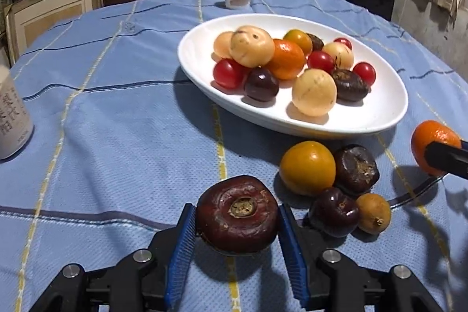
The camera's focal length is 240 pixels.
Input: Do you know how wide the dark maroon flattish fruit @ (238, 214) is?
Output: Approximately 1.5 inches.
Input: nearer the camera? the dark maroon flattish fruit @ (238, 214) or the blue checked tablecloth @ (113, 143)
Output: the dark maroon flattish fruit
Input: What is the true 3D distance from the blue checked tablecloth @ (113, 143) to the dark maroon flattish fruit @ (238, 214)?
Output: Straight line: 5.1 inches.
